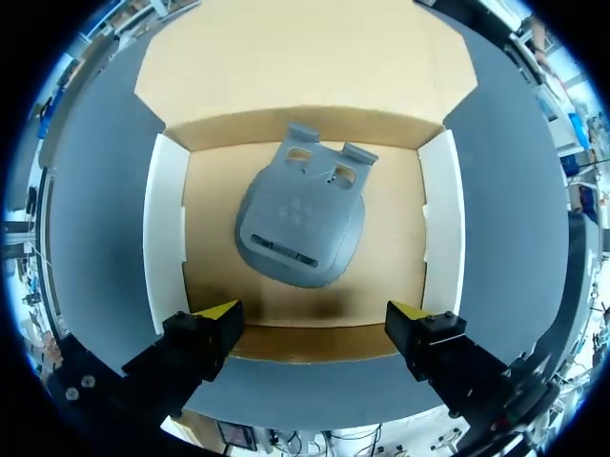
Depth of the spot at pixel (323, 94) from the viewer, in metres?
Estimated at 0.103 metres.
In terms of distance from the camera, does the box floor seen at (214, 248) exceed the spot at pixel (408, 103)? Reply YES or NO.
YES
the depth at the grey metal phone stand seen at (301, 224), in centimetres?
11.6 centimetres, roughly.
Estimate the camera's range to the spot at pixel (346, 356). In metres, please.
I'd estimate 0.100 metres.
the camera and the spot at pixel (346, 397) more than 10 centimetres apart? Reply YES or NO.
YES
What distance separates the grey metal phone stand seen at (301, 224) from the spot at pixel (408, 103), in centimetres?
roughly 11.0 centimetres
